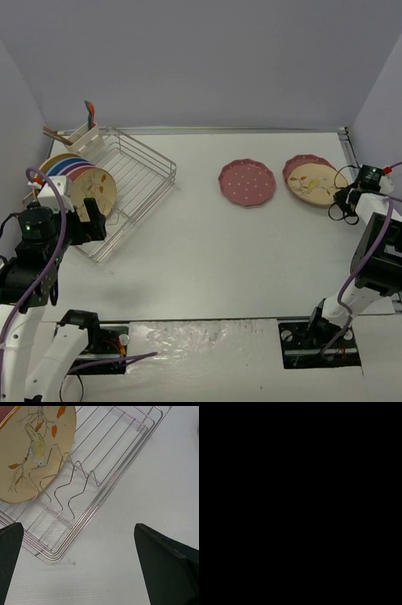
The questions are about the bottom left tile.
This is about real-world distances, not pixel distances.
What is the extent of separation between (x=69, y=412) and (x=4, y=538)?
0.272 m

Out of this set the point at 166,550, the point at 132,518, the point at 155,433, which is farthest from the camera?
the point at 155,433

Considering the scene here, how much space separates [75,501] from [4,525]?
6.05 inches

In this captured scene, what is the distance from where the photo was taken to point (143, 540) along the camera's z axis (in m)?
0.129

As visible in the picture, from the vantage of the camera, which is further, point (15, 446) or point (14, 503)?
point (14, 503)

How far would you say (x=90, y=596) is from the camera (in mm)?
373

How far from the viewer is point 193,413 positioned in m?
0.527

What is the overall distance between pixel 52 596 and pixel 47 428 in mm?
310

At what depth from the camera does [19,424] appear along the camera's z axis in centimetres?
24.0

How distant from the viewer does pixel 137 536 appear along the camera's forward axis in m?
0.144

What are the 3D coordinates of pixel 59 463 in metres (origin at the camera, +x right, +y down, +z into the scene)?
(-0.082, -0.086, 0.382)

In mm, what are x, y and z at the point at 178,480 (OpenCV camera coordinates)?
(190, -60, 469)

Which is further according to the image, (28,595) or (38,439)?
(28,595)

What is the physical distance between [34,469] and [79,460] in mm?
128

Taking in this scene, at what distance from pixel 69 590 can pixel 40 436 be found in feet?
0.951

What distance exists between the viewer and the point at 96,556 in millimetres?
393

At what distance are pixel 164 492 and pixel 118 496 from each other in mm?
115

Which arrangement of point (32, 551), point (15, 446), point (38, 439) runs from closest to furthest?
1. point (15, 446)
2. point (38, 439)
3. point (32, 551)

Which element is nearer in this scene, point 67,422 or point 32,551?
point 67,422

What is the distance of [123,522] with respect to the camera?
16.52 inches

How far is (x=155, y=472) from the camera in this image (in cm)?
46.3

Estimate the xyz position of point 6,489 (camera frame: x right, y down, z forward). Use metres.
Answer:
(-0.146, -0.026, 0.285)

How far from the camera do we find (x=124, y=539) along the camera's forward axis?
0.412 metres
